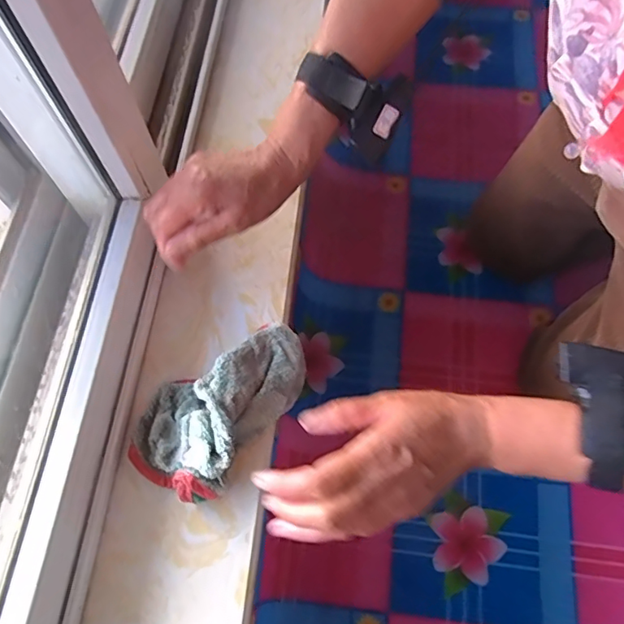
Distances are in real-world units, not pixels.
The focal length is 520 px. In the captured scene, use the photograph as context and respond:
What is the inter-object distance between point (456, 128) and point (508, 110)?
100 millimetres

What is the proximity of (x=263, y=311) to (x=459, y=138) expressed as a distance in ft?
2.310

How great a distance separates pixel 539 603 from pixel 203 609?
502 millimetres

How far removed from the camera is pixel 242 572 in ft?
1.359

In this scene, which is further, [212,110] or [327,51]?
[212,110]

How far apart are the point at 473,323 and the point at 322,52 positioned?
0.544 m

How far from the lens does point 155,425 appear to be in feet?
1.465

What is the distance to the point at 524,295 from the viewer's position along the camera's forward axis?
2.795 feet

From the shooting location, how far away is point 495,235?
81.5 cm

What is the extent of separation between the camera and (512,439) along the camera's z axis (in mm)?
352

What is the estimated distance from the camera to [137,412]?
18.05 inches

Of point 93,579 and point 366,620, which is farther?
point 366,620

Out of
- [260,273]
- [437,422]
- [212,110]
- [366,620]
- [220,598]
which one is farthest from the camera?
[366,620]

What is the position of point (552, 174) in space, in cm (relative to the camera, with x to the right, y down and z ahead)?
(29.9, -17.2, 65.3)

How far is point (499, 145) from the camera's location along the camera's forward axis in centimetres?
99.8

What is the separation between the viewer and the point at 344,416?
37.7 centimetres

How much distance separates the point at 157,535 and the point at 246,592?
87mm

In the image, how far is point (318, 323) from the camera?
832 millimetres

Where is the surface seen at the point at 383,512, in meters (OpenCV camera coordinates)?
(0.048, 0.136, 0.355)

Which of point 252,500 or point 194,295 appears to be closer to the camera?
point 252,500

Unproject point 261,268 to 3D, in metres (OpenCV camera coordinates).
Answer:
(-0.051, -0.044, 0.525)

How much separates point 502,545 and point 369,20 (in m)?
0.659

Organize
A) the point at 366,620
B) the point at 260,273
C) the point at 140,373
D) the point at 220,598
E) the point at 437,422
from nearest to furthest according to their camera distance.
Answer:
the point at 437,422
the point at 220,598
the point at 140,373
the point at 260,273
the point at 366,620
